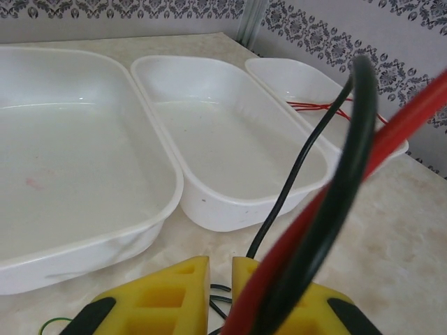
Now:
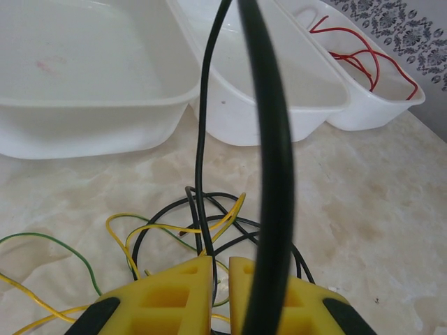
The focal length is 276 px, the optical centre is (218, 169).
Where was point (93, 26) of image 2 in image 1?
[80, 128]
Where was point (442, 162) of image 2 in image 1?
[441, 200]
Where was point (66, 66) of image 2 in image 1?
[54, 178]
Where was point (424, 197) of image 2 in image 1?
[428, 247]
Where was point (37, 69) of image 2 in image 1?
[26, 187]
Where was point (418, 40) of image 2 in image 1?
[394, 79]
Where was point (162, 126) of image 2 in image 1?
[145, 238]
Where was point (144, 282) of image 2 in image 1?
on the gripper
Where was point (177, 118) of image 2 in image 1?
[160, 225]
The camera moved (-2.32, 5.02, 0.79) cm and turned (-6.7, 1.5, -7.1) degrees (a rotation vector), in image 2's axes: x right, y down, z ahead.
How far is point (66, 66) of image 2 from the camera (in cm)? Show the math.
Same point in image 1: (54, 178)
Lens distortion: small
With the camera's turn undone = (54, 178) rotated by (6.7, -1.5, 7.1) degrees = (45, 124)
Parallax in y = 124 − 66 = 58 px
Pixels from centre = 124 − 169 = -45 px
Depth = (focal length × move down − pixels from centre × move ahead) / parallax = (276 × 5.02 − (-45) × 0.79) / 58 = (1385.52 − (-35.55)) / 58 = 1421.07 / 58 = 24.5 cm
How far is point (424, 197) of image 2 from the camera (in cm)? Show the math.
Same point in image 1: (428, 247)
Lens distortion: small
With the camera's turn undone = (428, 247) rotated by (6.7, -1.5, 7.1) degrees = (402, 236)
Parallax in y = 236 − 197 = 39 px
Pixels from centre = 236 − 169 = 67 px
Depth = (focal length × move down − pixels from centre × move ahead) / parallax = (276 × 5.02 − 67 × 0.79) / 39 = (1385.52 − 52.93) / 39 = 1332.59 / 39 = 34.2 cm
